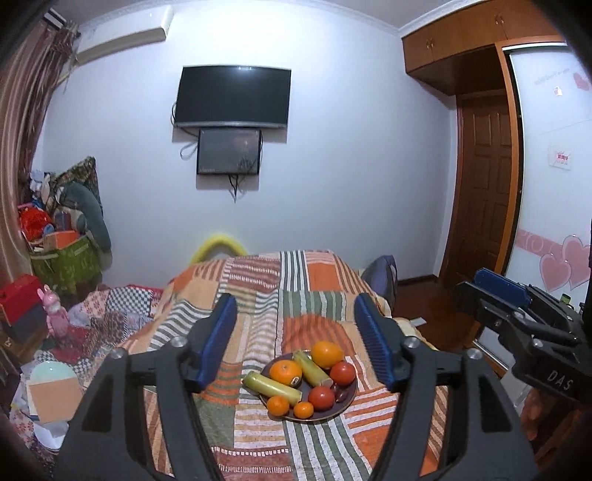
farther from camera (the spot at pixel (345, 389) vs the spot at pixel (203, 105)) ... spot at pixel (203, 105)
camera-to-spot at pixel (238, 236) distance (meters) ... 1.51
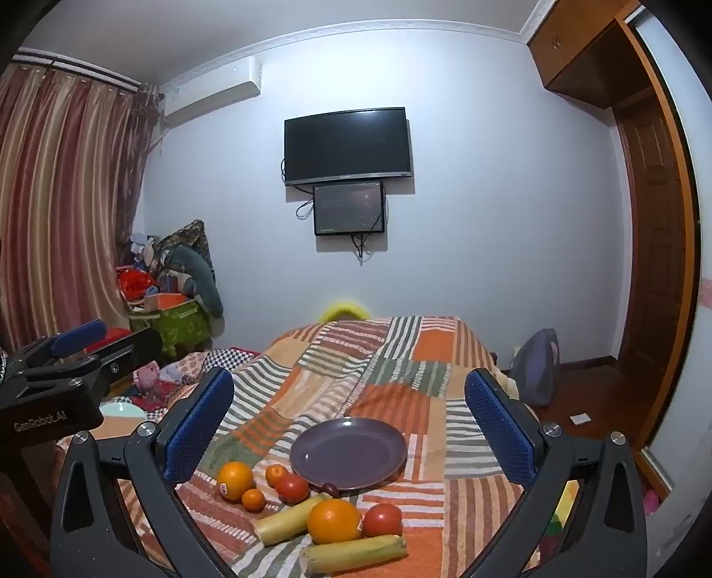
farther from camera (the spot at pixel (309, 443) vs the spot at pixel (551, 191)) ... spot at pixel (551, 191)
camera-to-spot at pixel (503, 352) distance (meters) ... 1.54
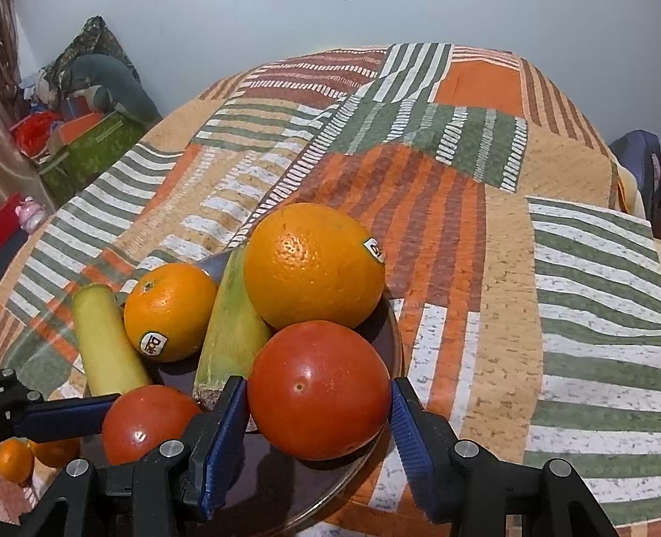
farther from camera (the spot at pixel (474, 310) vs the spot at pixel (565, 221)) ... spot at pixel (565, 221)
camera-to-spot at pixel (95, 226) distance (meters) ... 0.33
